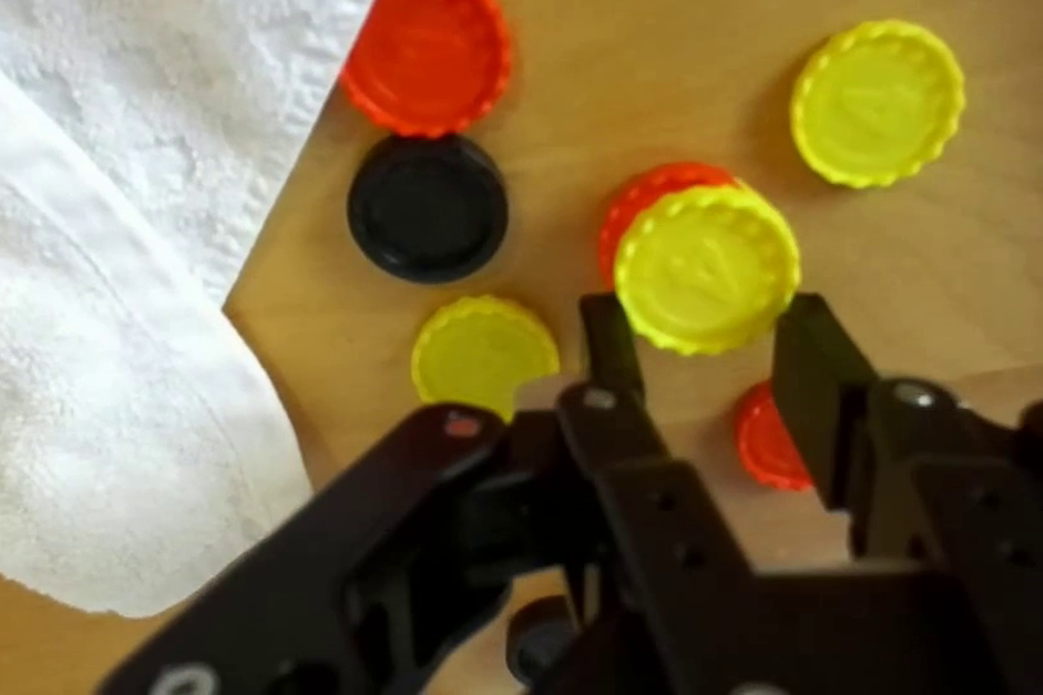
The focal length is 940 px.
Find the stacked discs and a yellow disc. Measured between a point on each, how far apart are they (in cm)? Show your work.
Stacked discs: at (639, 202), depth ≈ 17.4 cm
Yellow disc: at (706, 257), depth ≈ 16.3 cm
Offset across the image ≈ 1.4 cm
Depth offset = 17.4 − 16.3 = 1.1 cm
Total distance = √(offset across the image² + depth offset²) = √(1.4² + 1.1²) = 1.8 cm
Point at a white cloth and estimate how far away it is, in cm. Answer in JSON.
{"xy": [36, 160], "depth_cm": 16.8}
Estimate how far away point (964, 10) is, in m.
0.17
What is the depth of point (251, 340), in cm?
20.4
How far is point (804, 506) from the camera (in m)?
0.23
